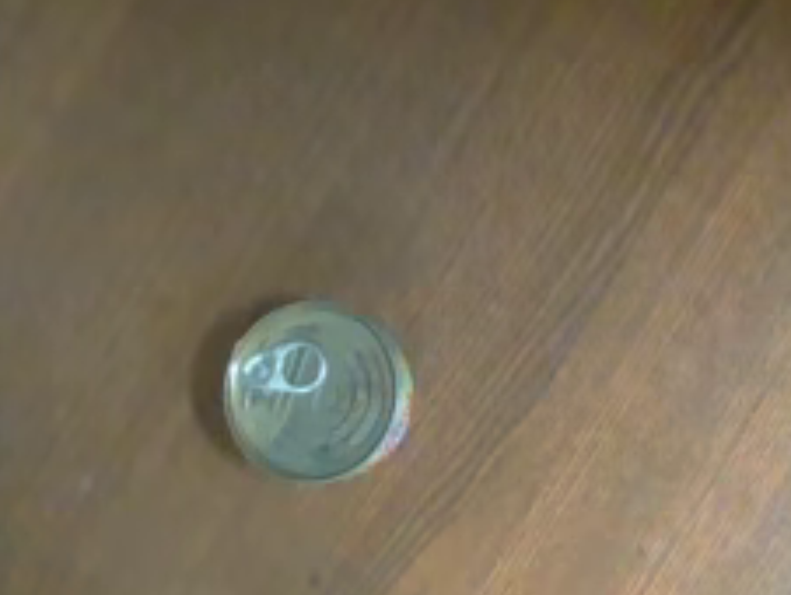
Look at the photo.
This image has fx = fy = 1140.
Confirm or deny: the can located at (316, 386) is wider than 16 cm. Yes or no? no
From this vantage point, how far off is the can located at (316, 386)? The camera is 0.47 m from the can located at (316, 386).
